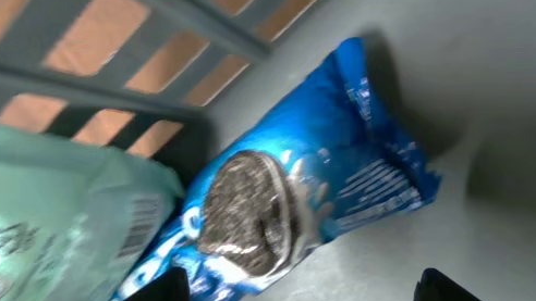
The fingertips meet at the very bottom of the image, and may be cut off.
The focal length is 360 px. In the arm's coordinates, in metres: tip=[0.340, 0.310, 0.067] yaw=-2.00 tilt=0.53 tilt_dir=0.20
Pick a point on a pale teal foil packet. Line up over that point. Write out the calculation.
Pale teal foil packet: at (61, 204)
Spot straight below the gripper: (336, 246)
Error right in the image ≈ -0.066 m
Error up in the image ≈ 0.021 m
Image right, in the arm's axes = (cos(yaw), sin(yaw)) = (cos(-2.00), sin(-2.00)) = (-0.416, -0.909)
Image up, in the arm's axes = (-sin(yaw), cos(yaw)) = (0.909, -0.416)
Move = error right · image right + error up · image up = -0.066 · (-0.416, -0.909) + 0.021 · (0.909, -0.416) = (0.047, 0.051) m
New position = tip + move = (0.340, 0.310) + (0.047, 0.051) = (0.387, 0.361) m
Distance to move = √(0.047² + 0.051²) = 0.069 m
Lined up to begin with (within 0.02 m)? 0.069 ≥ 0.02, so no
